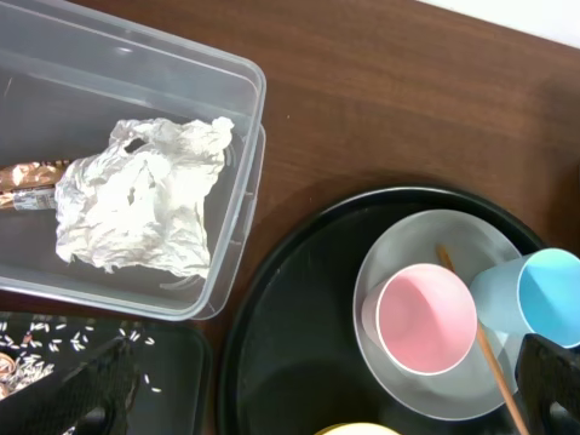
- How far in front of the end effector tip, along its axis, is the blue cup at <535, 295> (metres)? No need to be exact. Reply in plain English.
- The along-axis distance from the fingertips to the blue cup at <535, 295> works out to 0.21 metres.
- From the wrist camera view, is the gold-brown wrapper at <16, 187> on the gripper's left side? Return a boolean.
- true
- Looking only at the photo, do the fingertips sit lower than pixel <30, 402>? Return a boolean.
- False.
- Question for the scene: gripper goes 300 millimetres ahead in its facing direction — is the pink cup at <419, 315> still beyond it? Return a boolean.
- false
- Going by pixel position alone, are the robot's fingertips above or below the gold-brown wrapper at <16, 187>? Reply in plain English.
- The robot's fingertips appear below the gold-brown wrapper at <16, 187> in the picture.
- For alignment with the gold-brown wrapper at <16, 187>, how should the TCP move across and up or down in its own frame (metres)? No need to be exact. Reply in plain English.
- Aligning the claw with the gold-brown wrapper at <16, 187> in the gripper's own frame takes 0.24 metres left and 0.04 metres down.
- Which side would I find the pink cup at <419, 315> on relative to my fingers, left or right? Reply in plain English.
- To grasp the pink cup at <419, 315>, the jaws have to slide right.
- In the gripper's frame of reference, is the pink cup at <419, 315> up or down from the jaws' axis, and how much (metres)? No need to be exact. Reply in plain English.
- In the end effector's frame, the vertical correction needed to align with the pink cup at <419, 315> is 0.12 metres down.
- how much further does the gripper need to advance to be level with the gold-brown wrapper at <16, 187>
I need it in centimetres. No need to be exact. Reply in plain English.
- Along the gripper's pointing direction, the gold-brown wrapper at <16, 187> lies ahead of the fingertips by 21 centimetres.
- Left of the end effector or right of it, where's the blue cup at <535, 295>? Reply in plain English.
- For alignment with the blue cup at <535, 295>, the direction of travel is right.
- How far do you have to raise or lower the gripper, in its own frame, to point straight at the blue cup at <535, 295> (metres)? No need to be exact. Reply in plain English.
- The up/down move of the end effector in its own frame that lines it up with the blue cup at <535, 295> is 0.14 metres down.
